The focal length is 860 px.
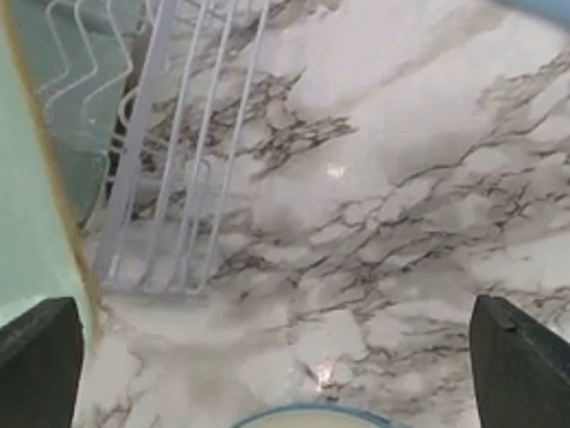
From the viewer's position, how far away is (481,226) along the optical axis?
42.1cm

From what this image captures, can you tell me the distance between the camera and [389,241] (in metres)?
0.449

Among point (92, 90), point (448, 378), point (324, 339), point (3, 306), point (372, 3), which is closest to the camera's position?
point (3, 306)

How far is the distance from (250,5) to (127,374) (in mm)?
247

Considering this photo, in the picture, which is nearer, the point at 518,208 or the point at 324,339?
the point at 518,208

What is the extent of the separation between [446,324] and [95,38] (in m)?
0.278

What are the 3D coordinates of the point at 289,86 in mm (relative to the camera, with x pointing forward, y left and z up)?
(516, -3, 77)

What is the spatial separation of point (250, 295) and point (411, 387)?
11.6 cm

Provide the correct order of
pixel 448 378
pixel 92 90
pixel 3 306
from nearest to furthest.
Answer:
pixel 3 306
pixel 448 378
pixel 92 90

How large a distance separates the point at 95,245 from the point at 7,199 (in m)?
0.286

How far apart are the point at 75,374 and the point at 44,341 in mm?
17

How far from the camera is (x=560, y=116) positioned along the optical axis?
0.411 metres

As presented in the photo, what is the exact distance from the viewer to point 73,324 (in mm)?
145

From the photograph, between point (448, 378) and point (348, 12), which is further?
point (348, 12)

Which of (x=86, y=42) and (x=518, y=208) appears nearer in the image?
(x=518, y=208)

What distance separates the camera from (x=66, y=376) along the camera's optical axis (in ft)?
0.461

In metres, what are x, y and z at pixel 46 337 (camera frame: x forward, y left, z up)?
(0.129, 0.035, -0.018)

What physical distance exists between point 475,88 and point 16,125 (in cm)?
24.7

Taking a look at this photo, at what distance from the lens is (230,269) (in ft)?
1.669

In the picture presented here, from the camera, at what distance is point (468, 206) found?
0.428 meters

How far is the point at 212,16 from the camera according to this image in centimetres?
56.3

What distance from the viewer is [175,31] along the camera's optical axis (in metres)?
0.588

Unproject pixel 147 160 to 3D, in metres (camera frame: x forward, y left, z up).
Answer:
(0.572, 0.091, 0.036)
